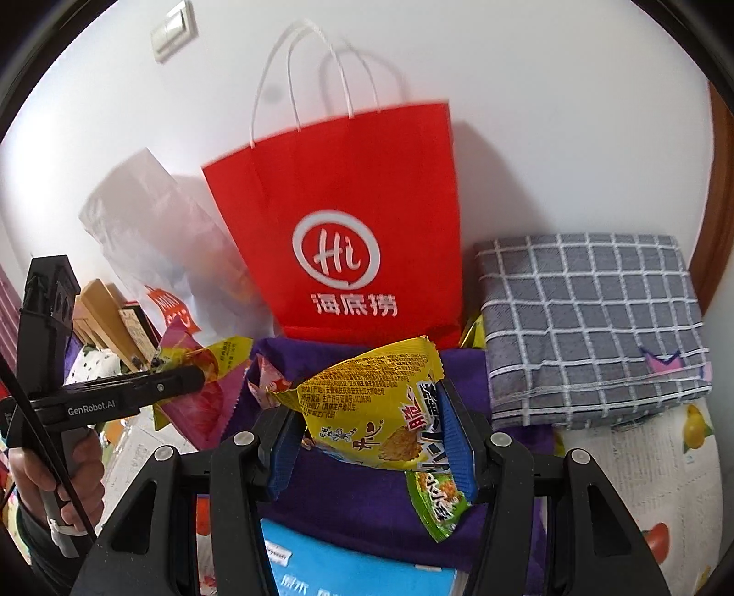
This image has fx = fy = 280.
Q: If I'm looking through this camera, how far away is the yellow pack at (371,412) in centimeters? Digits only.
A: 9.4
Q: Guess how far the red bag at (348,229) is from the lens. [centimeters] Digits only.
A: 23.1
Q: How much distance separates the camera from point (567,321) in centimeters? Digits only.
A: 25.0
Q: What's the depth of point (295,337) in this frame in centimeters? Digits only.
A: 35.7
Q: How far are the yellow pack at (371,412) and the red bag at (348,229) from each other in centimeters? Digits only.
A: 17.4
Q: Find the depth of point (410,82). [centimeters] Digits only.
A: 22.5
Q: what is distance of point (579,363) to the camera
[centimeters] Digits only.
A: 21.8
